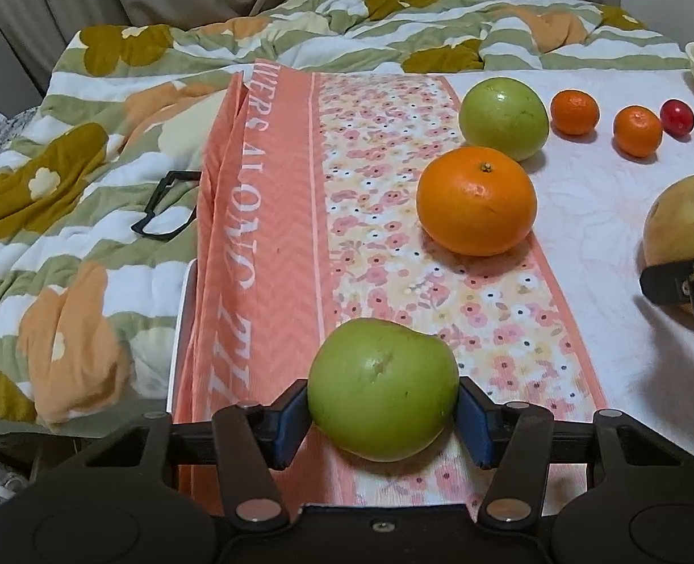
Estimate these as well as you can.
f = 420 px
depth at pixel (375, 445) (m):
0.123
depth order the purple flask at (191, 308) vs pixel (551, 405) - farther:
not in frame
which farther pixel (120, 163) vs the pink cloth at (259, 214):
pixel (120, 163)
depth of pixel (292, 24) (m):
0.914
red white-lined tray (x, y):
red white-lined tray not visible
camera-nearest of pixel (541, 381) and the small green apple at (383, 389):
small green apple at (383, 389)
